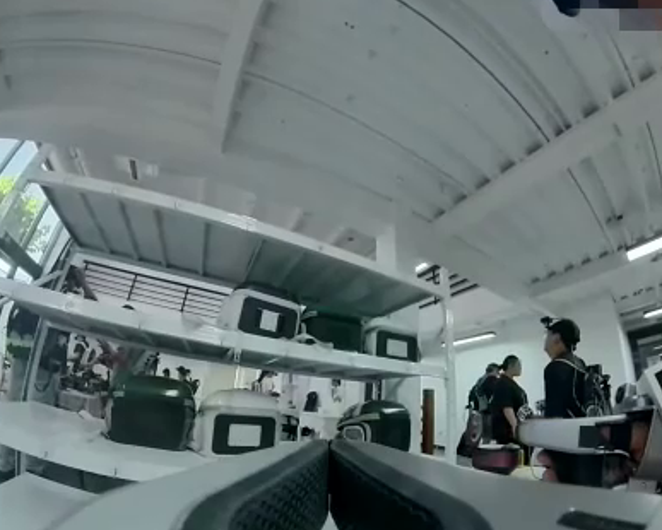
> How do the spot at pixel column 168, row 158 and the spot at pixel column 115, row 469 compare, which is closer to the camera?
the spot at pixel column 115, row 469
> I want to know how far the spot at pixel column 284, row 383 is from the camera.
532 cm
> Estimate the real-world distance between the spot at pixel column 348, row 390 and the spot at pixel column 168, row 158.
372 cm
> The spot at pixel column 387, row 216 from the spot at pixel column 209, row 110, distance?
160 cm
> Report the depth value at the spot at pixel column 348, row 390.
370 cm
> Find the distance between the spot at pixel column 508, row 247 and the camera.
260 cm
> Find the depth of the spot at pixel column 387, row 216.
226 cm
